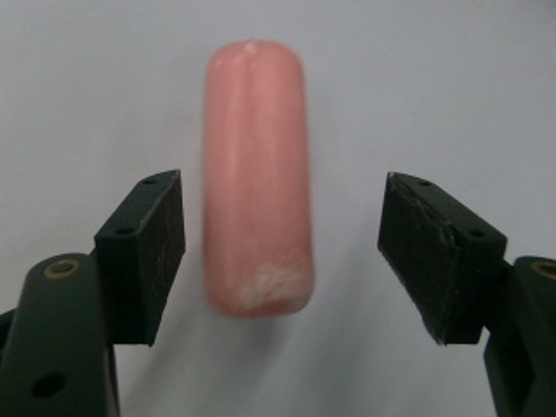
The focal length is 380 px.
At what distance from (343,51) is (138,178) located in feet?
0.346

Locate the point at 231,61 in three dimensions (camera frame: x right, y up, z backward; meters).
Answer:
(-0.013, 0.041, -0.104)

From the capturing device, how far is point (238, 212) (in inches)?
3.74

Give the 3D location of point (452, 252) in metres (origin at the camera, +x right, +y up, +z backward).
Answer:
(0.035, -0.009, -0.078)

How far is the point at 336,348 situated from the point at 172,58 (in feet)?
0.440

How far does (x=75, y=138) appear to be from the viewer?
14.2 cm

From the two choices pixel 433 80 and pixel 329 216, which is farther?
pixel 433 80

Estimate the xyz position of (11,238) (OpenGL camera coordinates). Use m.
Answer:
(-0.097, -0.011, -0.132)

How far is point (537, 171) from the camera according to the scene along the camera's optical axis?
0.178 m

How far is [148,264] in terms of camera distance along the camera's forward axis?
0.079 meters

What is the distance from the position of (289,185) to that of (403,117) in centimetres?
9.6

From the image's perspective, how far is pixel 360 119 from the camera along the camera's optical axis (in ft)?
0.545

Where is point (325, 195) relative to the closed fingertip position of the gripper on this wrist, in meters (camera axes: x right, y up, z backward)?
(0.020, 0.001, -0.049)

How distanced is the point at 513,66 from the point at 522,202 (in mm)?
67

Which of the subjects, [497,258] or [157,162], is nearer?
[497,258]

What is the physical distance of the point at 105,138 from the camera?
144 millimetres

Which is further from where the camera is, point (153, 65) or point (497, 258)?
point (153, 65)

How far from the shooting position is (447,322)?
0.268 feet

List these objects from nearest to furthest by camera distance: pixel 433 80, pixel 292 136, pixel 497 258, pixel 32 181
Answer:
pixel 497 258 < pixel 292 136 < pixel 32 181 < pixel 433 80

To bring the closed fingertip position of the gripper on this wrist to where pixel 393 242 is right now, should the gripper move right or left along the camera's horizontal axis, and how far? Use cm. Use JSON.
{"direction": "right", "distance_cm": 3.2}

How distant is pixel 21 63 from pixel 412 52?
168 millimetres

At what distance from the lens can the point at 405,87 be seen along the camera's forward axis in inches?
6.82

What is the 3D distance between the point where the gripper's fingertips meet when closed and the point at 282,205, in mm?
12

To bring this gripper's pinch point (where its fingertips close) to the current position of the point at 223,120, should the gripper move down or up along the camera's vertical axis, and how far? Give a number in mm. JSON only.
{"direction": "up", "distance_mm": 19}

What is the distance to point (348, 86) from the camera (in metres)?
0.168

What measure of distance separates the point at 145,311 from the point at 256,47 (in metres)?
0.076

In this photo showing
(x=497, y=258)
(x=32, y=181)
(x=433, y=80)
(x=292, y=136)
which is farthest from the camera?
(x=433, y=80)
